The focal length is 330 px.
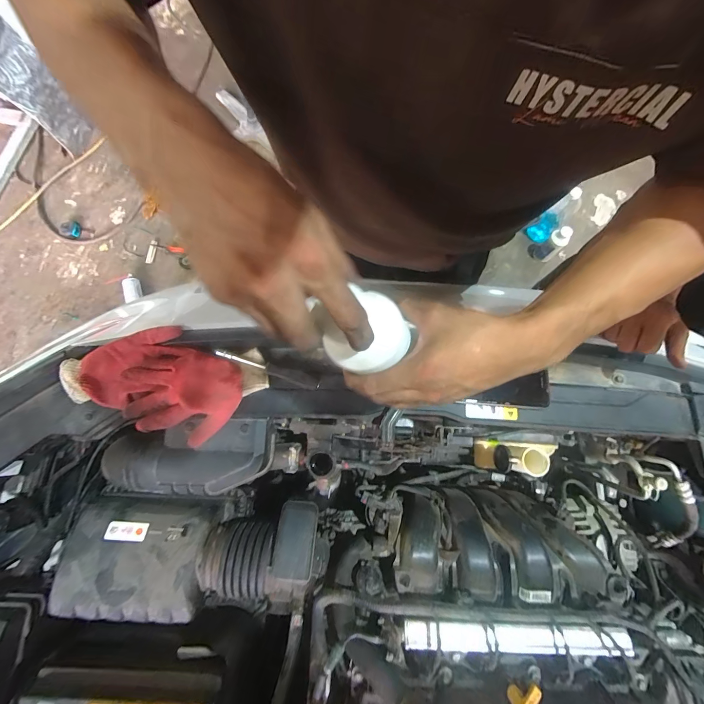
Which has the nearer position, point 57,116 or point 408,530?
point 408,530

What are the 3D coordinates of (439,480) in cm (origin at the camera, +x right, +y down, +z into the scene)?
(19.8, 28.8, 75.3)

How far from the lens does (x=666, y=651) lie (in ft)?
1.461

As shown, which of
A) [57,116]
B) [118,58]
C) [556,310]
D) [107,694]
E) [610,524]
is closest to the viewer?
[118,58]

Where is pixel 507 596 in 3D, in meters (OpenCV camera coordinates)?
(0.228, 0.356, 0.493)

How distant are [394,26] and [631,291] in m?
0.259

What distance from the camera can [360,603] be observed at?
1.498 ft

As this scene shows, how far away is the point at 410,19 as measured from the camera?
17.5cm

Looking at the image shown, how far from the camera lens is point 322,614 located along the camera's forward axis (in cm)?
46.2

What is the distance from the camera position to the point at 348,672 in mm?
458

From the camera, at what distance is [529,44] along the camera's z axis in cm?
16.2

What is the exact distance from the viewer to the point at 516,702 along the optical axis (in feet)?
1.318

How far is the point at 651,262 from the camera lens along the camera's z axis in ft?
0.863

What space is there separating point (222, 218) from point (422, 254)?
0.321m

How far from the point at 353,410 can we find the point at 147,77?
423 millimetres

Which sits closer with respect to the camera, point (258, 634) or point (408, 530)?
point (408, 530)

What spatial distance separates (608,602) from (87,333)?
2.881 feet

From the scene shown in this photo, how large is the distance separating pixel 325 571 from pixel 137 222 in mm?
1608

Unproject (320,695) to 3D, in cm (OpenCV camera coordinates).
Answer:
(-3.8, 42.5, 42.3)

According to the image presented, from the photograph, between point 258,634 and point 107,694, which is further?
point 258,634

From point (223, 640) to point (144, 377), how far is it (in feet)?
1.278

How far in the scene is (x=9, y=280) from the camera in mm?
1457

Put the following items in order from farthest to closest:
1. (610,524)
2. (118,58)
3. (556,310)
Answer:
(610,524), (556,310), (118,58)
